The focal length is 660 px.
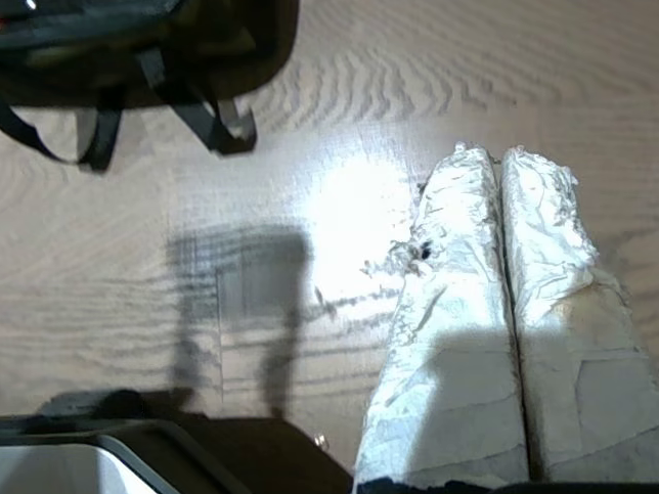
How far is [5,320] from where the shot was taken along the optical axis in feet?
2.35

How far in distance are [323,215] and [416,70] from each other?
170 mm

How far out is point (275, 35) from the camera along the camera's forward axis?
0.67 meters

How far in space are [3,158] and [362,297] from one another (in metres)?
0.40

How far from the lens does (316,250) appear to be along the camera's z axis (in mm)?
650

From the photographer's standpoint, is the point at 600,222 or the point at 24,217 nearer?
the point at 600,222

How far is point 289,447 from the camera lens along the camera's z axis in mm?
640

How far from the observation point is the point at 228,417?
656 mm

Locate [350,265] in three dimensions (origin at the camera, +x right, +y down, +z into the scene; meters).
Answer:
(0.023, 0.018, 0.641)

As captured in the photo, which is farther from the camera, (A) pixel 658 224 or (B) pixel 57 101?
(B) pixel 57 101

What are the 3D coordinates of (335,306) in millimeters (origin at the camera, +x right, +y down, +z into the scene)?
(8, 56, 641)

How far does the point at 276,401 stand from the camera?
2.121 ft

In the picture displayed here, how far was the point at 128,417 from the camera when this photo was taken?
23.61 inches

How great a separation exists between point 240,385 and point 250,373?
1.4 cm

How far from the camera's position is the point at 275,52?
67.9cm

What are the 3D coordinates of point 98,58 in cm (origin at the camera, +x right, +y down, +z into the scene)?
(-19.1, -15.9, 58.9)

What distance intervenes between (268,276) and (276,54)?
0.22 meters

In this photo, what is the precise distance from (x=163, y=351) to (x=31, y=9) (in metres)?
0.32

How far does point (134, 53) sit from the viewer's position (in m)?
0.58

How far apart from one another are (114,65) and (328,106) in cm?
19.4
